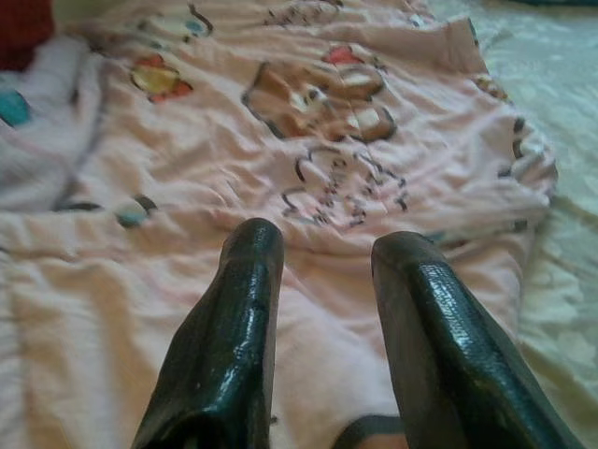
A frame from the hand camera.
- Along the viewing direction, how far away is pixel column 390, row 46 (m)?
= 0.631
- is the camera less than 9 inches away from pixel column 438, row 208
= No
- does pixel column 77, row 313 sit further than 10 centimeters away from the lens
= Yes
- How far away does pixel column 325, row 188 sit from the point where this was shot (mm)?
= 399
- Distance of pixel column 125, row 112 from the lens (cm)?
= 46.3
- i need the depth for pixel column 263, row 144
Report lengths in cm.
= 43.6
